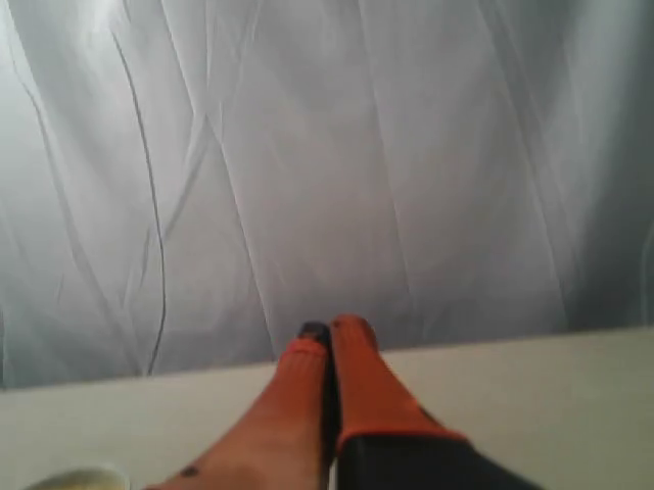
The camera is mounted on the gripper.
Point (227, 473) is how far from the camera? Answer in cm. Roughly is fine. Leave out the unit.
6
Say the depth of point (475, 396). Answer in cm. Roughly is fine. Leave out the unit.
58
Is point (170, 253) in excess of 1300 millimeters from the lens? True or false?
false
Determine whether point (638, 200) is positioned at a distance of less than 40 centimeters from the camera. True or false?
false
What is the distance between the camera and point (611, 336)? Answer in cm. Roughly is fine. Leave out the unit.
66
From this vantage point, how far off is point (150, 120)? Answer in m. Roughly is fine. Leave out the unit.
0.78
